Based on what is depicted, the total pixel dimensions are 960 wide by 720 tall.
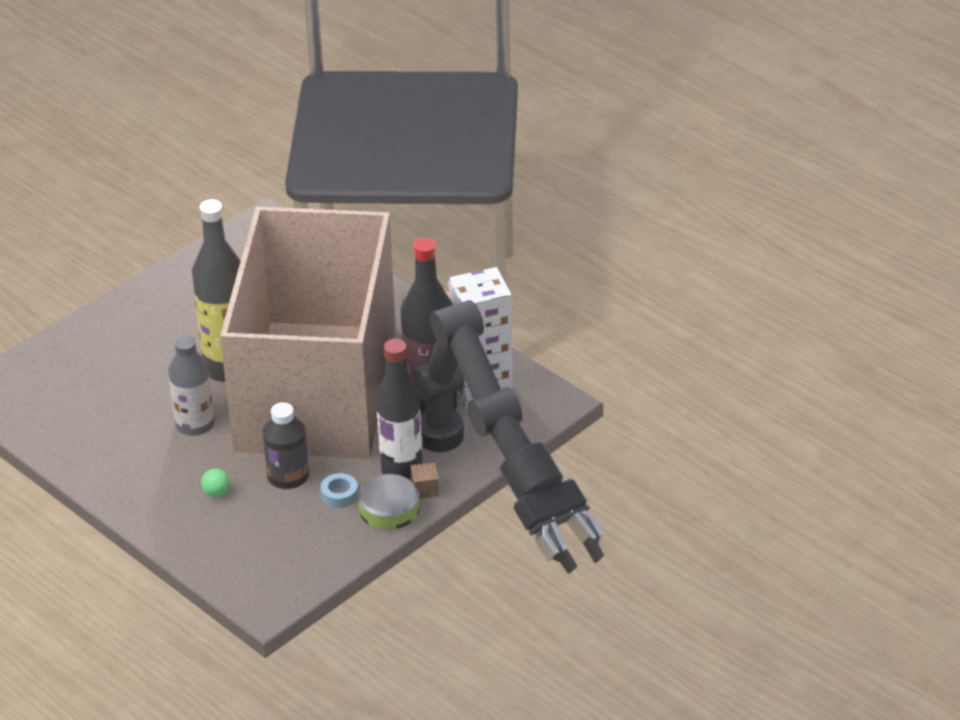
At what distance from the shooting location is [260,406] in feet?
11.974

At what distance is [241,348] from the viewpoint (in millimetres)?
3582

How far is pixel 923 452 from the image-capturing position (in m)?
4.976

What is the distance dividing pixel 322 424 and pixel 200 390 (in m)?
0.187

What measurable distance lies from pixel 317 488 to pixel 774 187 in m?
2.250

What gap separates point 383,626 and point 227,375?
1.148 metres

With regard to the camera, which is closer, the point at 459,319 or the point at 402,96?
the point at 459,319

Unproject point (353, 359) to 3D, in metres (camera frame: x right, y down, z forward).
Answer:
(-0.177, -0.001, 3.574)

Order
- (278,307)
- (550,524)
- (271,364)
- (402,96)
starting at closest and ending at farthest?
(550,524), (271,364), (278,307), (402,96)

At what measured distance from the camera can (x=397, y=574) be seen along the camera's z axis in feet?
15.591

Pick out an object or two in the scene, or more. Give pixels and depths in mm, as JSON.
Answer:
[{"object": "bottle", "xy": [213, 286], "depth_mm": 3713}]

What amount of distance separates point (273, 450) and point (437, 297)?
31.7cm

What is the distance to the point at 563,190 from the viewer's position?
5649 millimetres

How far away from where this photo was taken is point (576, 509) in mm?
3403

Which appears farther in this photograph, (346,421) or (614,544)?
(614,544)

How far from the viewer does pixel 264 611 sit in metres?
3.468

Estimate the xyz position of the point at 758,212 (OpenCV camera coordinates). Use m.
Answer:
(0.608, -0.322, 5.573)

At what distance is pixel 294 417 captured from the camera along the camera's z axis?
3608 mm
